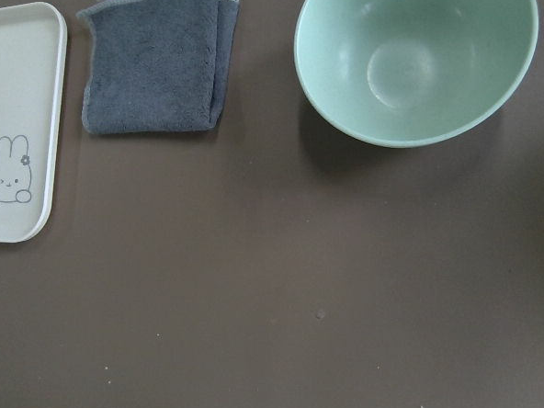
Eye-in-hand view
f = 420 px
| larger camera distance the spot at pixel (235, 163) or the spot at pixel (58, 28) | the spot at pixel (58, 28) |
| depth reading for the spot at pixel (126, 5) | 367 mm |
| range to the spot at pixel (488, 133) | 280 mm |
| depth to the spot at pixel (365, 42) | 297 mm |
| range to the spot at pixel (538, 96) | 274 mm |
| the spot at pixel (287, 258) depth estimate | 310 mm |
